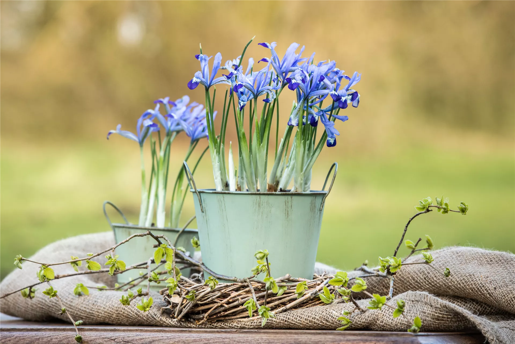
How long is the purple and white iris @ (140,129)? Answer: 6.4 cm
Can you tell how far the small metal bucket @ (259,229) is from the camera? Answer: 72.2 cm
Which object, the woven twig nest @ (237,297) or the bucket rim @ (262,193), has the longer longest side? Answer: the woven twig nest
